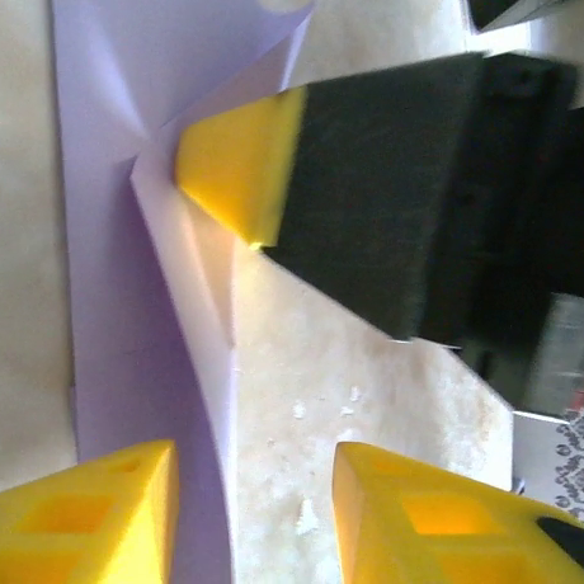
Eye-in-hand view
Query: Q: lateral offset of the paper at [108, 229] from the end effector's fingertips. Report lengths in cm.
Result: 3.4 cm to the left
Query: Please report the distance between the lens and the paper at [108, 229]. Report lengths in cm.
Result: approx. 11.4 cm
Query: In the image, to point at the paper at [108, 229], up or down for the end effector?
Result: up
